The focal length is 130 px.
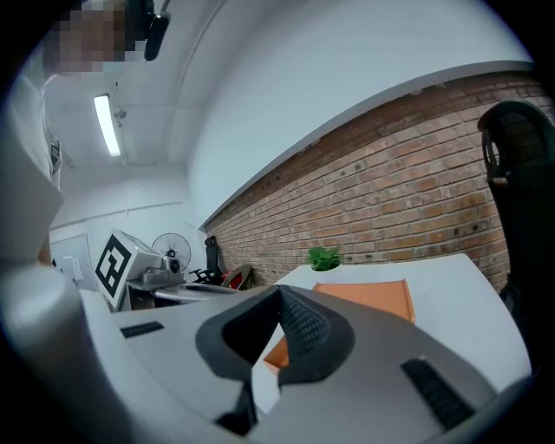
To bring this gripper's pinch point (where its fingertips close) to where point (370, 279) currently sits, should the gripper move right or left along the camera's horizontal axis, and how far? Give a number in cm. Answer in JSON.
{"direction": "right", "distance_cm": 34.7}

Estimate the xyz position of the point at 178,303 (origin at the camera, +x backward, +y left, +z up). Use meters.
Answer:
(-0.102, 0.104, -0.084)

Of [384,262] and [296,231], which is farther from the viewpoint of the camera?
[296,231]

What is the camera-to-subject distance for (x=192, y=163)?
226.8 cm

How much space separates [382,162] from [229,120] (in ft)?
4.50

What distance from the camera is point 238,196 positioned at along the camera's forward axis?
56.04 inches

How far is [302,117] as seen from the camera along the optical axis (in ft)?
1.96

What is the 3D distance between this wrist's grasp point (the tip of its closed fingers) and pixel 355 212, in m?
0.69

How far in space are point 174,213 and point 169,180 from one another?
0.82m

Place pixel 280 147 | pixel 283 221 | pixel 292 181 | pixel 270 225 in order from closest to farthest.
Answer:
pixel 280 147
pixel 292 181
pixel 283 221
pixel 270 225

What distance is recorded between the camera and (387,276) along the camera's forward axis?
380 mm

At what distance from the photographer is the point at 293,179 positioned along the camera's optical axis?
88.6cm

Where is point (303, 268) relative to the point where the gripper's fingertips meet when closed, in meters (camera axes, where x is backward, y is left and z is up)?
(-0.644, -0.151, -0.227)

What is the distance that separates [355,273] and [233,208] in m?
1.43

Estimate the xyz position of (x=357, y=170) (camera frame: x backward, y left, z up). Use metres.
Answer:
(-0.593, -0.406, 0.264)

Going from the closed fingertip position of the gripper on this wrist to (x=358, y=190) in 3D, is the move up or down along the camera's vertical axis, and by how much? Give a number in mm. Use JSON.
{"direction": "up", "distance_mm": 215}

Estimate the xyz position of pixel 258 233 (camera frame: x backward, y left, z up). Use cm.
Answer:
(-127.9, 19.8, -12.1)

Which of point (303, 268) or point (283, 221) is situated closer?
point (303, 268)

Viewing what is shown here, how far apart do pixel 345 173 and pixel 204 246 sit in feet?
10.02

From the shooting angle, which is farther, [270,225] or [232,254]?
[232,254]

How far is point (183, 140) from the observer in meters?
2.04

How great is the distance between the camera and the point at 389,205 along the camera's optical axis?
0.52 meters

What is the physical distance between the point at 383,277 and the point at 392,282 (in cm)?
18.2

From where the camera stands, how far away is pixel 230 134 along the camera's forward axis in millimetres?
1108

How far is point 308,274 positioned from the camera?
2.119 feet

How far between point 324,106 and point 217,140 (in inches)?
51.85

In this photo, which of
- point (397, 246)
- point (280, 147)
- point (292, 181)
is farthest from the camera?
point (292, 181)
